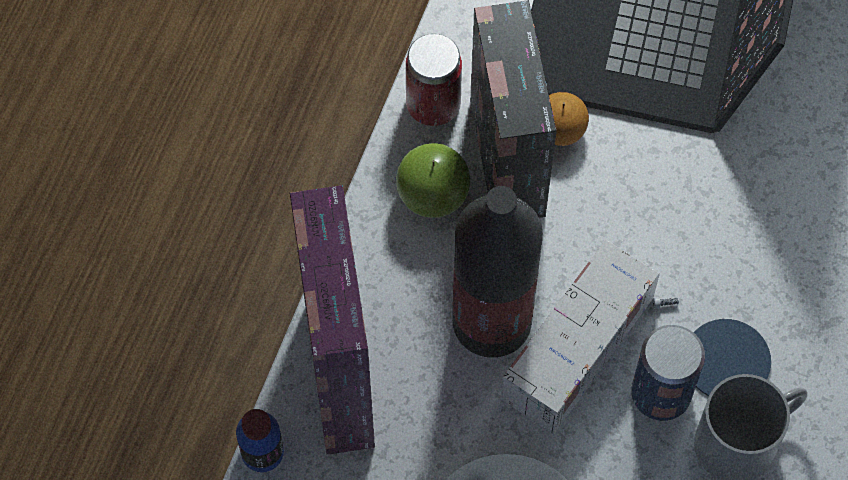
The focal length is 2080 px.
Q1. The spot at pixel (159, 399) vs the can at pixel (667, 372): is the first one farther from the camera?
A1. Yes

Q2. How far is the jar at pixel (433, 79) away from the box at pixel (579, 336)? Roughly is fine.
A2. 33cm

Q3. what's the real distance the spot at pixel (791, 394) to the can at pixel (667, 372)
Roughly is fine.
A3. 14cm

Q4. i need the depth for the spot at pixel (521, 127)
Roughly is fine.
A4. 215cm

